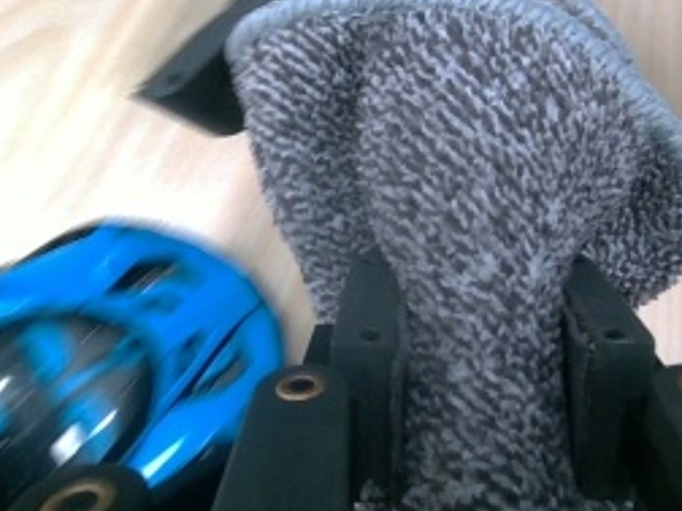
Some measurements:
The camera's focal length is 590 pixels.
| camera-to-point (426, 323) distance | 8.1 cm |
| point (369, 293) z distance from camera | 8.4 cm |
| lens-to-point (304, 187) distance | 10.0 cm |
| point (369, 293) to point (115, 425) straight line | 7.6 cm |
